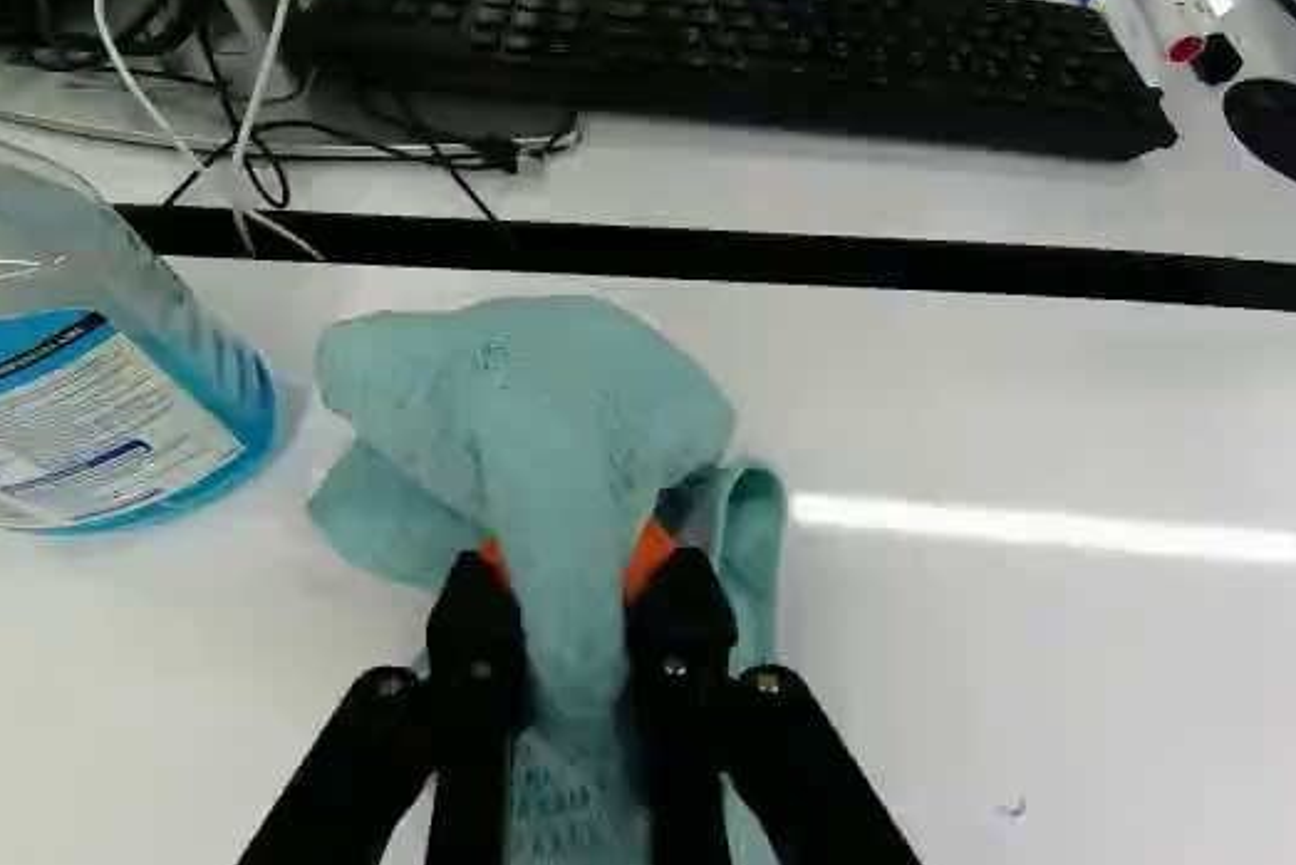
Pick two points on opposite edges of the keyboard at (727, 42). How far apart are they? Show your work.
Physical size ≈ 43.8 cm
Endpoints: (314, 1), (1144, 85)
Size in the image = √((1144 - 314)² + (85 - 1)²) = 834 px
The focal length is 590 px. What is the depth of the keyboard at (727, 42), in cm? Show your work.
Distance = focal length × physical size / size in the image = 590 × 43.8 / 834 = 31.0 cm
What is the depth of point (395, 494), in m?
0.167
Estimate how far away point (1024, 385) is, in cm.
26.1
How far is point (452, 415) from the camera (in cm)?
13.5
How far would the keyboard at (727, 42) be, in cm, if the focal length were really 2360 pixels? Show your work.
Distance = focal length × physical size / size in the image = 2360 × 43.8 / 834 = 123.9 cm
